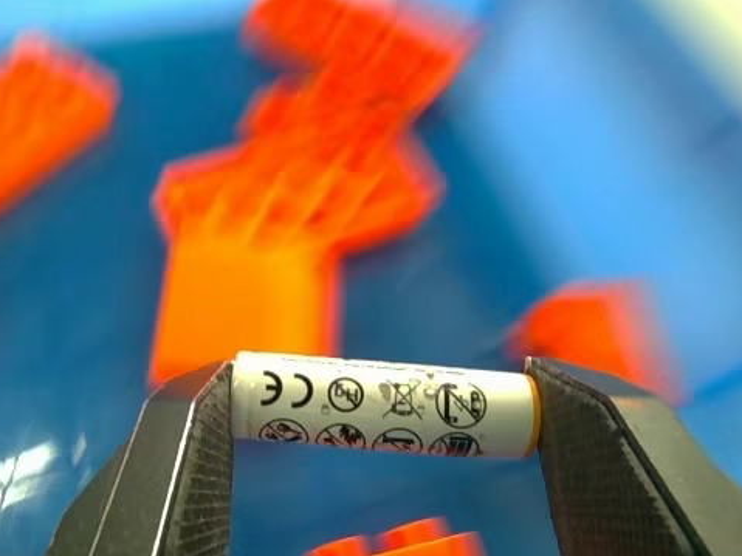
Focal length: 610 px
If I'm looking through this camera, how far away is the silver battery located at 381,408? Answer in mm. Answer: That's 94 millimeters.
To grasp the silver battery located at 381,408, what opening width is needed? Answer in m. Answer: My estimate is 0.013 meters.
